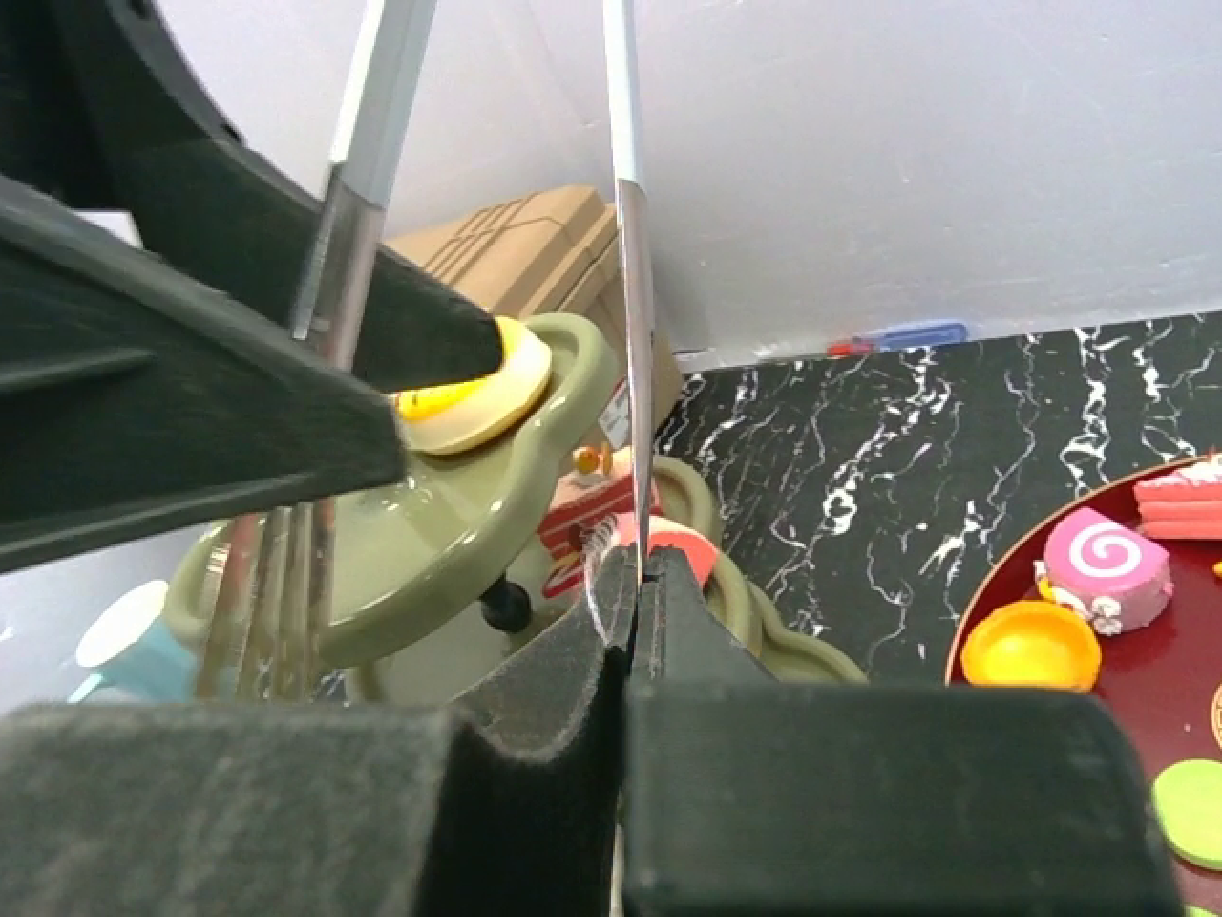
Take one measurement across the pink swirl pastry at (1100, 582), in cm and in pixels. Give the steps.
Physical span ≈ 5.2 cm
Opposite edges: (1081, 616), (1131, 529)
Span in the image = √((1131 − 1081)² + (616 − 529)²) = 100 px
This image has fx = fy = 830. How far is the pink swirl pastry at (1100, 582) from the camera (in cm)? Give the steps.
Depth = focal length × physical span / span in the image = 830 × 5.2 / 100 = 43.2 cm
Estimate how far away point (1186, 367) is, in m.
0.54
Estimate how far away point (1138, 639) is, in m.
0.41
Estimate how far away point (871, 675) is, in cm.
46.9
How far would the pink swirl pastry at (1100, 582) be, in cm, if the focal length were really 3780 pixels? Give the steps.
Depth = focal length × physical span / span in the image = 3780 × 5.2 / 100 = 196.6 cm
